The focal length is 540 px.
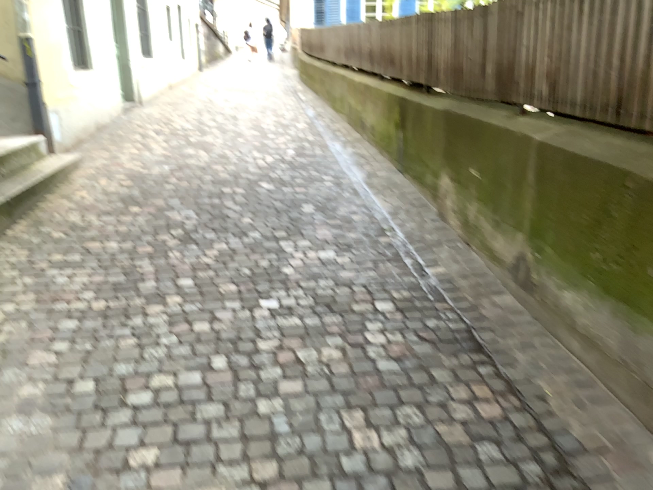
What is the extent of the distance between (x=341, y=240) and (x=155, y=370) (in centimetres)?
175

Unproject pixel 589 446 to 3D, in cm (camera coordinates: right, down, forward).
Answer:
(94, 70, 191)

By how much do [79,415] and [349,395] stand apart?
1.01 m

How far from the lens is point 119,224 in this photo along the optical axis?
3.87m

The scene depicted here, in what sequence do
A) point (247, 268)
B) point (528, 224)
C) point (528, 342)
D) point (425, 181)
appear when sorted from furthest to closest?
1. point (425, 181)
2. point (247, 268)
3. point (528, 224)
4. point (528, 342)

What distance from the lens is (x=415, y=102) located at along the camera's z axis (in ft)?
14.6

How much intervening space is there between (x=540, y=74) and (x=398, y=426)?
1887mm

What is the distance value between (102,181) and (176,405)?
11.1ft

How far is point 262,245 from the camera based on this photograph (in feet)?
11.7

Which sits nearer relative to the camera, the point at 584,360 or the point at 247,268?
the point at 584,360

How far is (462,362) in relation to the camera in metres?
2.38

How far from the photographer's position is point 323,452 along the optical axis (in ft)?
6.11

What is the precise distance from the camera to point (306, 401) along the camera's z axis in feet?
6.93

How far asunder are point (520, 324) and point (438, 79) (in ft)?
7.93

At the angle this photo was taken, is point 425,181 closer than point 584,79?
No

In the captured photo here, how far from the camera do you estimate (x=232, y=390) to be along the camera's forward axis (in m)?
2.16

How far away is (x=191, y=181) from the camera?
4988mm

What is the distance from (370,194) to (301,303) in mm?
2103

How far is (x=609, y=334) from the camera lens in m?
2.10

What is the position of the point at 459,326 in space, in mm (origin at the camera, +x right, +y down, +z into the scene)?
(676, 398, 2662)

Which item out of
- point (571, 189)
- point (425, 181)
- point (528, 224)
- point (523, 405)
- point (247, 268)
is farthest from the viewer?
point (425, 181)

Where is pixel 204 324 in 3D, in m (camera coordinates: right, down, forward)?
(-0.56, 0.38, 2.62)
